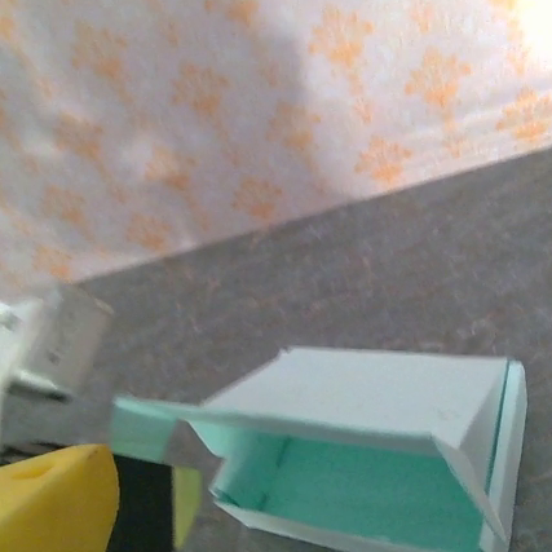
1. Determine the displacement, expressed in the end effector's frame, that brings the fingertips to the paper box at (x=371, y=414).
11 mm right, 90 mm down, 115 mm forward
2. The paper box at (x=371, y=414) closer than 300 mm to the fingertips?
yes
